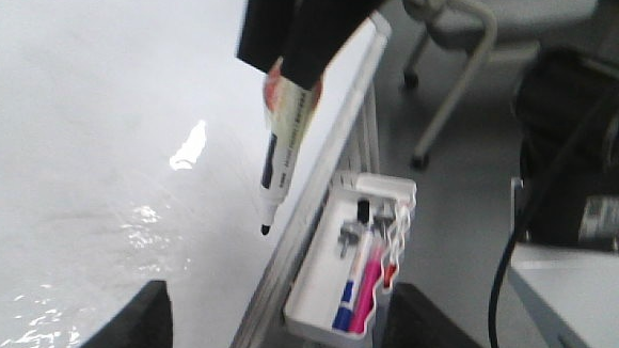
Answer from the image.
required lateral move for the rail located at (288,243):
right
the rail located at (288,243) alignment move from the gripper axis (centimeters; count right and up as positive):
1.2, -12.5
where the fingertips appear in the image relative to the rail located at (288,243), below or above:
below
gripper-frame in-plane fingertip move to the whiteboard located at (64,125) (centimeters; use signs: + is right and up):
-13.3, -2.1
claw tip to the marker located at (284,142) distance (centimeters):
12.6
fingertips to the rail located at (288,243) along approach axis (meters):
0.262
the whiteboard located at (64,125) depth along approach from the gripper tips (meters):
0.231
